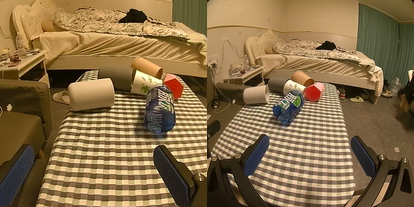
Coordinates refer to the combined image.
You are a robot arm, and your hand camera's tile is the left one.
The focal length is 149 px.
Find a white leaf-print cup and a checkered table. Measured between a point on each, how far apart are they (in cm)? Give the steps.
White leaf-print cup: at (143, 83), depth: about 38.0 cm
Checkered table: at (111, 180), depth: about 20.6 cm
Difference in the image plane: about 20.4 cm
Depth difference = 38.0 - 20.6 = 17.4 cm
Total distance = sqrt(difference in the image plane^2 + depth difference^2) = sqrt(20.4^2 + 17.4^2) = 26.8 cm
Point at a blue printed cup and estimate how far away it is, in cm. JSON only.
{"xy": [160, 112], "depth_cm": 25.4}
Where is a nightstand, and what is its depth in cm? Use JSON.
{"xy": [17, 64], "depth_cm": 88.8}
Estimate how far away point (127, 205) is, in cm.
16.7
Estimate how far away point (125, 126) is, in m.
0.310
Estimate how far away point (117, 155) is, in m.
0.248
